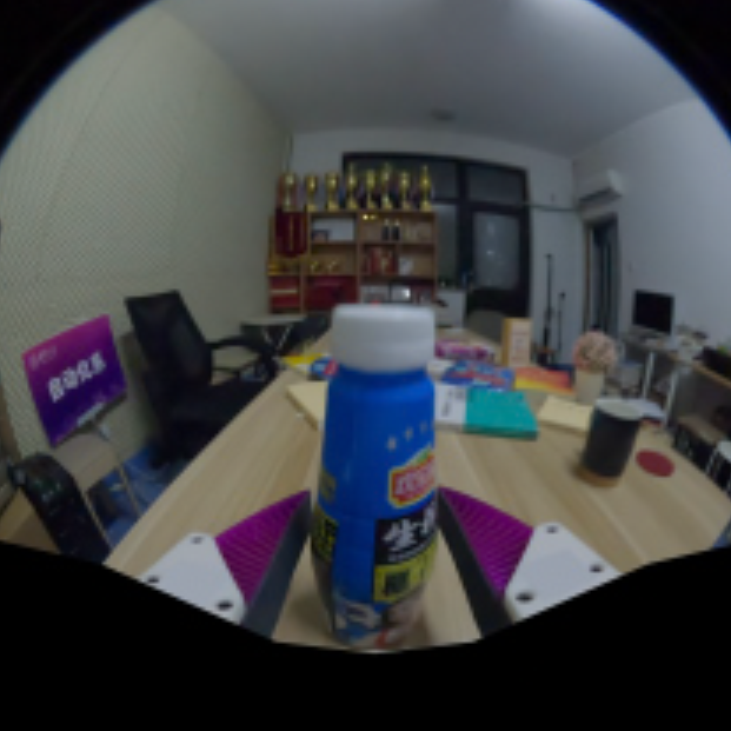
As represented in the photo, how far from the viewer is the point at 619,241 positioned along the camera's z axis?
2.265 metres

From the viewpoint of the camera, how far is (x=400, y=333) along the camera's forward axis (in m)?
0.099

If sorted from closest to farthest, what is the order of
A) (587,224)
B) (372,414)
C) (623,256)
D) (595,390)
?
(372,414) < (595,390) < (623,256) < (587,224)

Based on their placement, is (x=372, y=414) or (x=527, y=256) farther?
(x=527, y=256)

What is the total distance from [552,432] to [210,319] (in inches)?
93.38

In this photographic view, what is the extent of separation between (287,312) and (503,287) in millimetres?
2567

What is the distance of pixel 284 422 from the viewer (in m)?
0.497

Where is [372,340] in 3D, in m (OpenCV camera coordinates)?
(0.002, -0.008, 0.100)

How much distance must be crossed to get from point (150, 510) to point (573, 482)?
1.694ft

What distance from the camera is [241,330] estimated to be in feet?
9.005

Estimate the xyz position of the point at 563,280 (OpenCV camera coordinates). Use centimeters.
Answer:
(255.1, -112.2, 329.3)

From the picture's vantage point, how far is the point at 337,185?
306.2cm

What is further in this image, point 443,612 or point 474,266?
point 474,266

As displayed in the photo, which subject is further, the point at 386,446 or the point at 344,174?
the point at 344,174

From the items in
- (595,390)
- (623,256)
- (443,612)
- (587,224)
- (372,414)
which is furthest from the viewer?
(587,224)

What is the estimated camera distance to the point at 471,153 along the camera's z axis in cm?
298.5

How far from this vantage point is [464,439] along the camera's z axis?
1.523 feet

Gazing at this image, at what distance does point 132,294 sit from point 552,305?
13.920 feet

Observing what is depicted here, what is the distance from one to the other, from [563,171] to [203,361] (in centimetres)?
467.0

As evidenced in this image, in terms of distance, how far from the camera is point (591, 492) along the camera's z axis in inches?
11.39

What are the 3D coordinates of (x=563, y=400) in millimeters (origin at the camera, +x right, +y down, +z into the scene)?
(453, 79, 601)

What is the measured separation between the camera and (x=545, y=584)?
5.8cm

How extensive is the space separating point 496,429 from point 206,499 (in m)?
0.435
